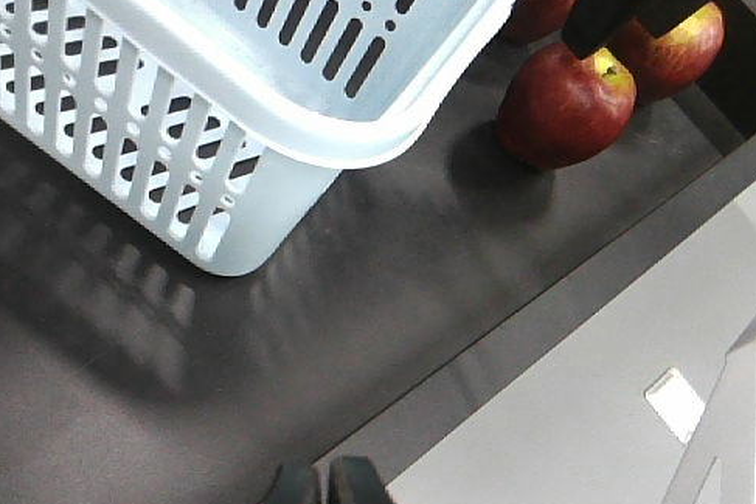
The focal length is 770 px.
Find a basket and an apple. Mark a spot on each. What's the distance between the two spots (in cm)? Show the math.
Basket: pixel (210, 104), depth: about 27.9 cm
Apple: pixel (565, 109), depth: about 47.2 cm
Difference across the image: about 19.4 cm
Depth difference = 47.2 - 27.9 = 19.3 cm
Distance = sqrt(difference across the image^2 + depth difference^2) = sqrt(19.4^2 + 19.3^2) = 27.4 cm
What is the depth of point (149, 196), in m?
0.378
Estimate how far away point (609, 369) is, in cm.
145.0
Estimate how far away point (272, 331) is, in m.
0.395
